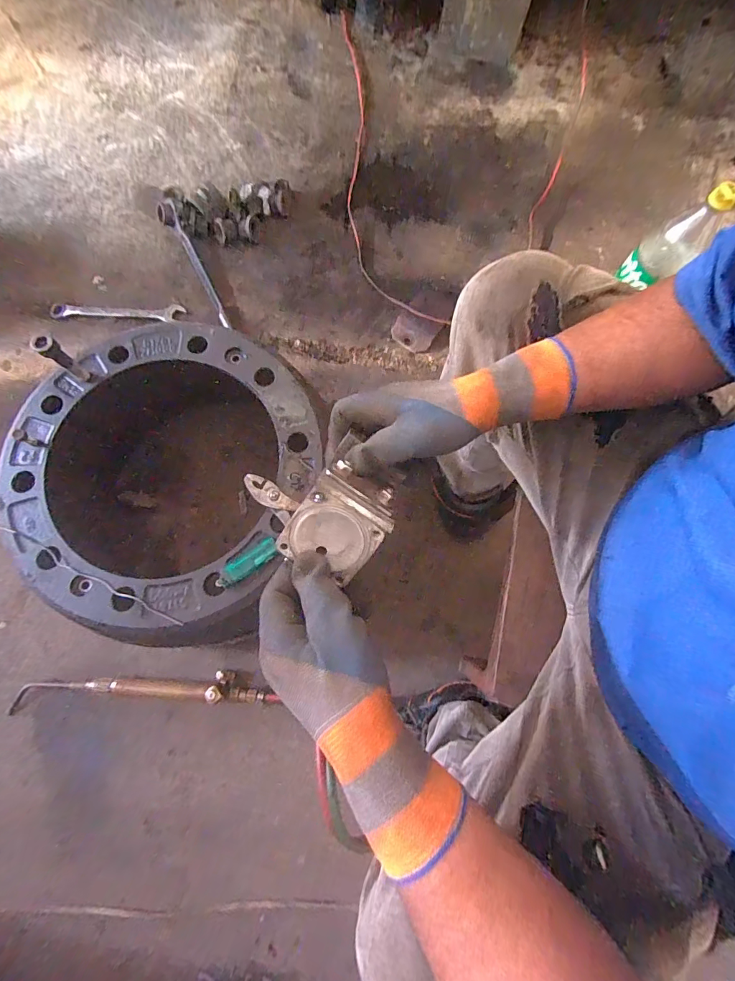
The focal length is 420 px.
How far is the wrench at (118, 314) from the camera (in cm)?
84.9
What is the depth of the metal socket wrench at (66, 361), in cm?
50.7
